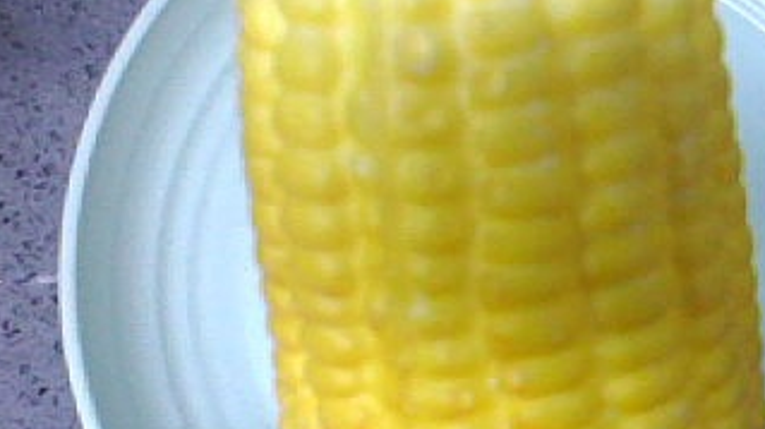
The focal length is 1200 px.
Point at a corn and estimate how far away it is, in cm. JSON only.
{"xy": [507, 255], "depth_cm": 9.1}
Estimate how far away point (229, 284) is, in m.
0.26
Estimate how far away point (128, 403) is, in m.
0.24
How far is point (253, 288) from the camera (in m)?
0.26
